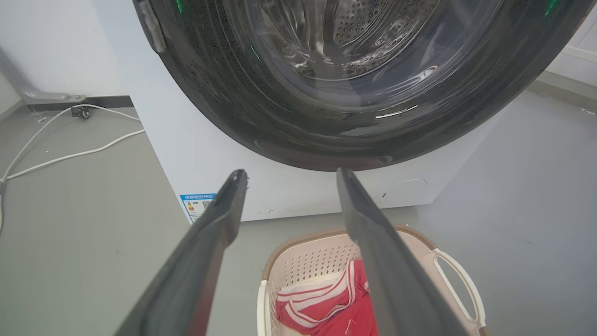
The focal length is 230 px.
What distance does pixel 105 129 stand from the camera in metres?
0.816

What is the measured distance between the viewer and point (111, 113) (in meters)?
0.889

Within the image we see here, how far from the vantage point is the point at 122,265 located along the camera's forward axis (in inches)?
19.04

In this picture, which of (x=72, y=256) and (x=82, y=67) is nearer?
(x=72, y=256)

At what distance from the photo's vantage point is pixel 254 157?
400 millimetres

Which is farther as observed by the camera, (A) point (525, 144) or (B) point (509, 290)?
(A) point (525, 144)

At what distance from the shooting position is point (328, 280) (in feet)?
1.533

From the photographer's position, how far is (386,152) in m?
0.383

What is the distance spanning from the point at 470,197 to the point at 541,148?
498 millimetres

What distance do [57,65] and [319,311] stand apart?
1.152 meters

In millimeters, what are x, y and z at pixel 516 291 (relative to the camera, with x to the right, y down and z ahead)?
(486, 291, 479)

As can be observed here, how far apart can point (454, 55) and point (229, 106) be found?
31.7 cm

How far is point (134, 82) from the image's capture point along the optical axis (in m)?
0.282

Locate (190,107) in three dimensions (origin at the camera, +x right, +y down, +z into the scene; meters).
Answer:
(-0.150, -0.075, 0.316)

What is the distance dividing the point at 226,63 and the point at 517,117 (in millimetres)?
1327

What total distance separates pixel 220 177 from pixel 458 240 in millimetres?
594

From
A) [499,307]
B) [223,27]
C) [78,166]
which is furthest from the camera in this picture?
[78,166]

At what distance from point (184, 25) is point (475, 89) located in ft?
1.262

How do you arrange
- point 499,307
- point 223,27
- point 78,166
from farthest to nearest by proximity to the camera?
point 78,166 > point 499,307 > point 223,27

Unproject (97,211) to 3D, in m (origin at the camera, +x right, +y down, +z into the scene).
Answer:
(-0.522, 0.131, 0.575)

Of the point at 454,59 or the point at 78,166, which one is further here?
the point at 78,166

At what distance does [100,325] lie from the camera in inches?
15.82

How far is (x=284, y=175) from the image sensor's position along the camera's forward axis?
1.468 feet
